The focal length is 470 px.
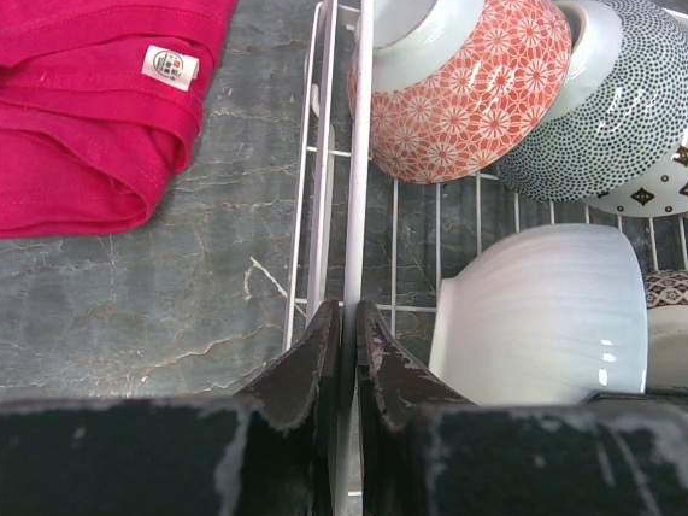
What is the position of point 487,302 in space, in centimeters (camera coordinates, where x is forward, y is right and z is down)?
(16.5, 5.1, 1.5)

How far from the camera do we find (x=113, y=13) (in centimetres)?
27.4

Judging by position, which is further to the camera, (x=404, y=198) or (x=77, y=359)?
(x=404, y=198)

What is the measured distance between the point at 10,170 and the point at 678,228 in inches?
18.27

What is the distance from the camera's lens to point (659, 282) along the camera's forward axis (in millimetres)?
231

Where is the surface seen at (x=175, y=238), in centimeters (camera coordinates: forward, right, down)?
(26.8, -9.6, -1.1)

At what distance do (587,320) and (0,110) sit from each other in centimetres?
28.8

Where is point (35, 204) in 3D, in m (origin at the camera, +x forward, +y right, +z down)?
(0.245, -0.160, -0.028)

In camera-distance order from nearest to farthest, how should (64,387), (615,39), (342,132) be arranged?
(615,39), (64,387), (342,132)

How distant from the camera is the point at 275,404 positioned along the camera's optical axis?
0.07 meters

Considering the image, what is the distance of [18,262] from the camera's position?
0.806ft

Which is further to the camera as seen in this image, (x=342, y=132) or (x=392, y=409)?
(x=342, y=132)

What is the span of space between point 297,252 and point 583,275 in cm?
16.8

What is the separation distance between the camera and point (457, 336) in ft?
0.55

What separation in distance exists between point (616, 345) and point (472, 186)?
0.657ft

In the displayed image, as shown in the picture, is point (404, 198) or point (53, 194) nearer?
point (53, 194)

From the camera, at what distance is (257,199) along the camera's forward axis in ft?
0.94

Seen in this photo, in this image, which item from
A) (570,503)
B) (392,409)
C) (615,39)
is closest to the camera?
(570,503)

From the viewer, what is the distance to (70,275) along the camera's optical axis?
25.0 centimetres

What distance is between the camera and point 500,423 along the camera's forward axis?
3.3 cm

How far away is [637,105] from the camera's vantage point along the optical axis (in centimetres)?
20.8

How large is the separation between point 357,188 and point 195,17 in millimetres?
202

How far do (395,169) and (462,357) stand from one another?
0.11 m
